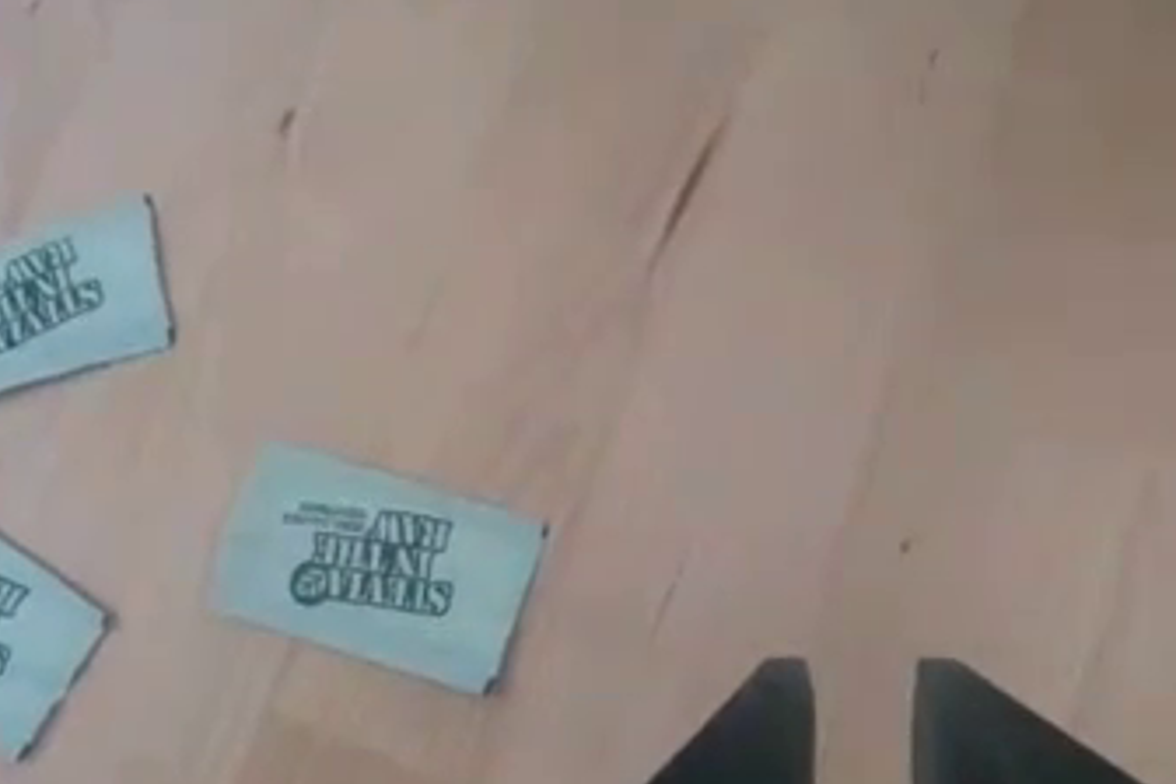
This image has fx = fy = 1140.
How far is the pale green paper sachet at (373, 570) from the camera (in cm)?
21.9
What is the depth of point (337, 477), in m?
0.23
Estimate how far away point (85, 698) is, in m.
0.23
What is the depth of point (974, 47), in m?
0.22
